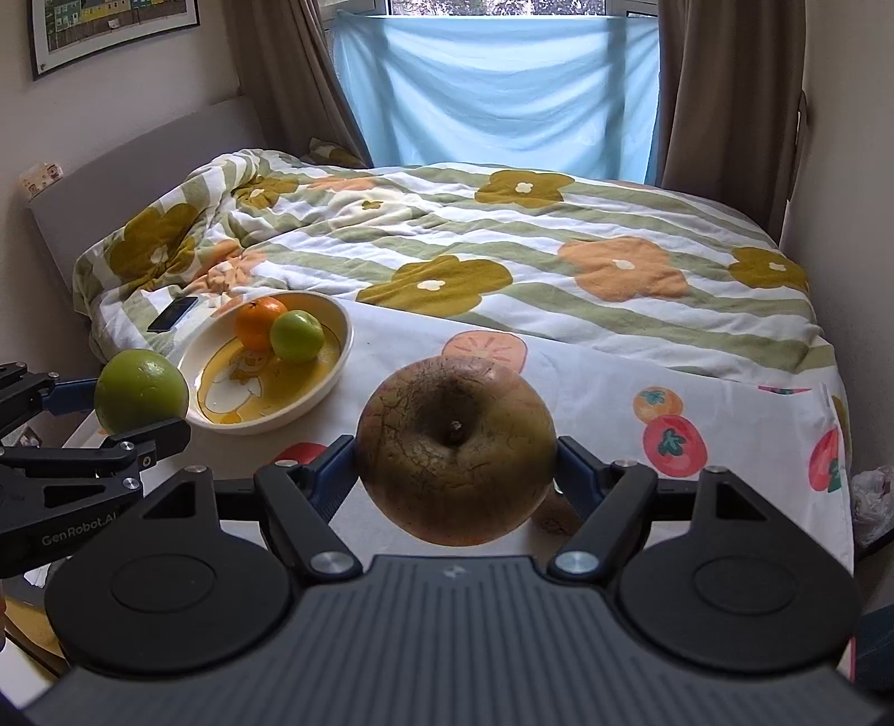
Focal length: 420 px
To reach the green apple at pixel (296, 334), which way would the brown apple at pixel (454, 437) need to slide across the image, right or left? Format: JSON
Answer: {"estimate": "left"}
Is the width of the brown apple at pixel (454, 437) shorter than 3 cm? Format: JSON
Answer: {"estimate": false}
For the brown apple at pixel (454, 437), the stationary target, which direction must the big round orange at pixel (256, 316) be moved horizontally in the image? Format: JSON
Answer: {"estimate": "right"}
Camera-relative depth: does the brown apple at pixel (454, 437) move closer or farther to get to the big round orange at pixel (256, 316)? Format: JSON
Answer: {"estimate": "farther"}
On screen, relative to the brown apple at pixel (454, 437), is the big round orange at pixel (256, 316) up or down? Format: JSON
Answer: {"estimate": "up"}
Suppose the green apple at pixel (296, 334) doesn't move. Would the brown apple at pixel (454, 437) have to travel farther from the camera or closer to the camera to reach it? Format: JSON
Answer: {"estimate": "farther"}
